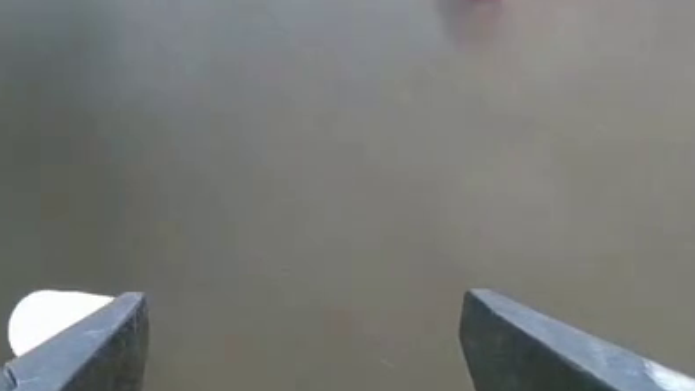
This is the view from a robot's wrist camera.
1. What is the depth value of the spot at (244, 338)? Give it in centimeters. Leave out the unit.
27.6
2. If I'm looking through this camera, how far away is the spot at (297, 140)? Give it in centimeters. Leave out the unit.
29.8
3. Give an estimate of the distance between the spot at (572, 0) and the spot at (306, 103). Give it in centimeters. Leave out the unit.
13.8
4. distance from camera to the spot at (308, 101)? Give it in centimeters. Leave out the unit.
30.3
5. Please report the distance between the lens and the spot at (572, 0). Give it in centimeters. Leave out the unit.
30.4
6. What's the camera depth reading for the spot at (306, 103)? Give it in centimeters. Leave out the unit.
30.3
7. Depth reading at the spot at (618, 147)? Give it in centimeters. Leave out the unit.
28.5
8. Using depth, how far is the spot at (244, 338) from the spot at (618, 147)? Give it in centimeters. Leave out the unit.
19.6
